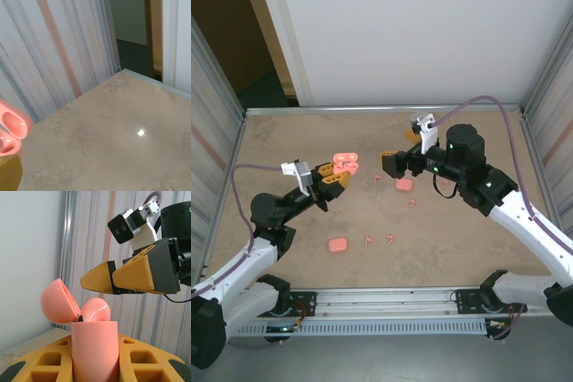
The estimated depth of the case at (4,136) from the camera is 15.6 centimeters.
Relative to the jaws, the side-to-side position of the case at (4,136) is 9.3 centimeters left.
